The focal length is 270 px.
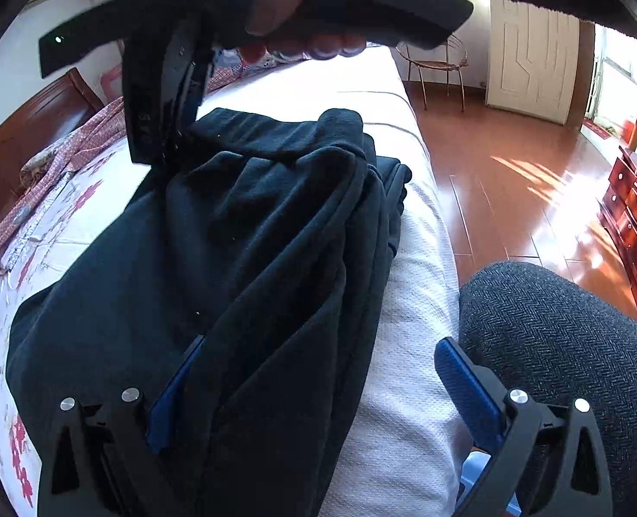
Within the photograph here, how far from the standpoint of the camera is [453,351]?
0.289 feet

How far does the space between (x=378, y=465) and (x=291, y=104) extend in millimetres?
435

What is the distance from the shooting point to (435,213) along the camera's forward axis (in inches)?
7.89

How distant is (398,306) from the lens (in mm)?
142

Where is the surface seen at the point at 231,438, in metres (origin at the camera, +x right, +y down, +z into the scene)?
(-0.032, 0.065, 0.075)

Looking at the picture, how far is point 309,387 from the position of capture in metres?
0.087

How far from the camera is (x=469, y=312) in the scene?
158 millimetres

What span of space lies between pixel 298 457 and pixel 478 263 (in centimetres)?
81.0

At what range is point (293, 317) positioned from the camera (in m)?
0.103

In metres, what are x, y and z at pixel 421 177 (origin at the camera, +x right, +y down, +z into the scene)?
(0.094, -0.076, 0.224)

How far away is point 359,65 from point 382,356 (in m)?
0.653

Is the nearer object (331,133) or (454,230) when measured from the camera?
(331,133)

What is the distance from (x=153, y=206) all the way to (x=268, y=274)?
0.113 metres

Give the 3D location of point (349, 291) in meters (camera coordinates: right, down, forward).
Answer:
(0.013, 0.014, 0.110)

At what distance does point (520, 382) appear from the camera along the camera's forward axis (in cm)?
10.3

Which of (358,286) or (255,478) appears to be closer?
(255,478)

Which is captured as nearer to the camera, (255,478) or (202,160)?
(255,478)

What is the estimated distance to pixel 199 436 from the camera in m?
0.069

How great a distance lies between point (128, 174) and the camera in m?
0.348

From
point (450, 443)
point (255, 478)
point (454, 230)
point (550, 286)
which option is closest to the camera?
point (255, 478)

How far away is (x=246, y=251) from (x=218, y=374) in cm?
5.5

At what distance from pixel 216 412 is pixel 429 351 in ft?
0.347

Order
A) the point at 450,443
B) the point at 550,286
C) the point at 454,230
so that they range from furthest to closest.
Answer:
1. the point at 454,230
2. the point at 550,286
3. the point at 450,443
